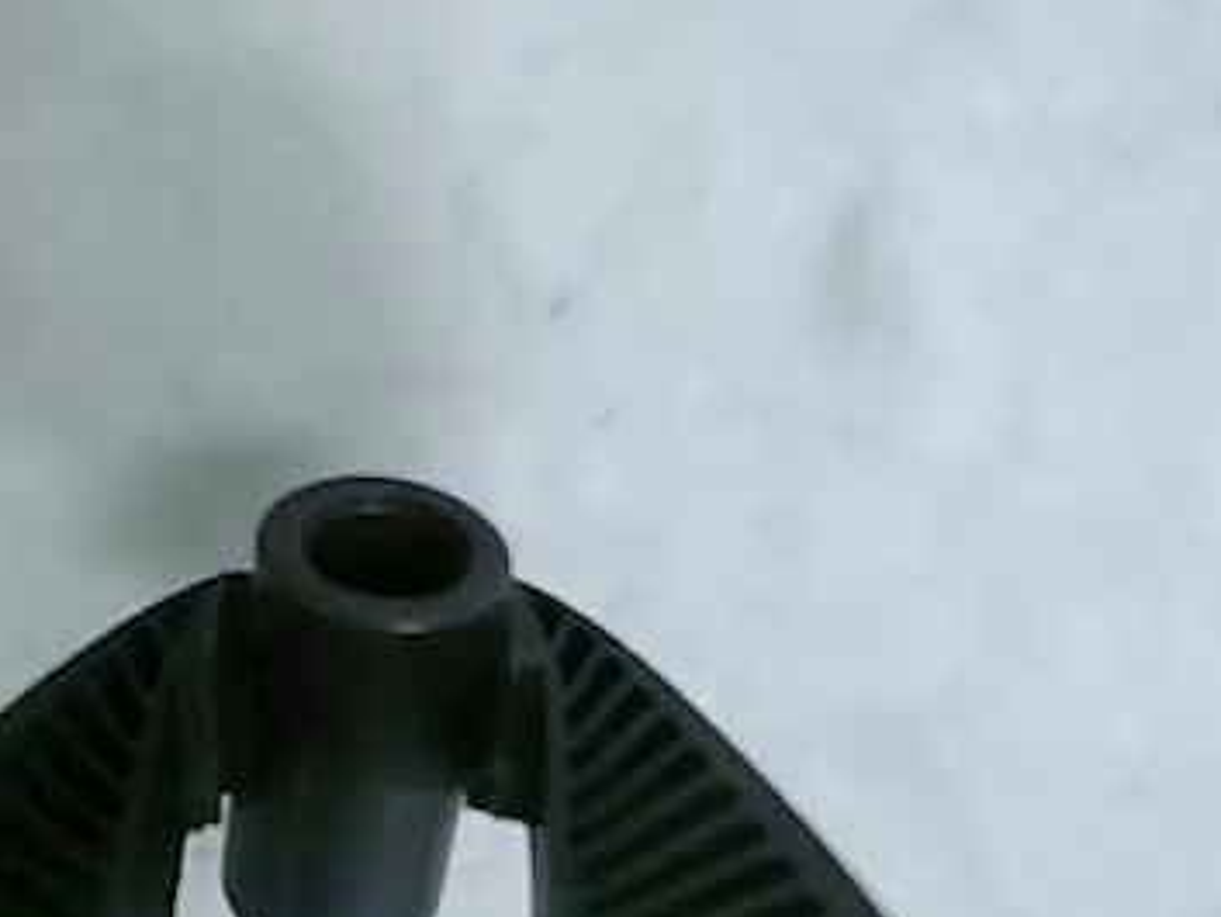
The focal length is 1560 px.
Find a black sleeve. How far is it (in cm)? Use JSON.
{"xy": [354, 832], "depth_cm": 12.1}
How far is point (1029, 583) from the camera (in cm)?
13.7
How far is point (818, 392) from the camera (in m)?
0.13
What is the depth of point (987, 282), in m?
0.12
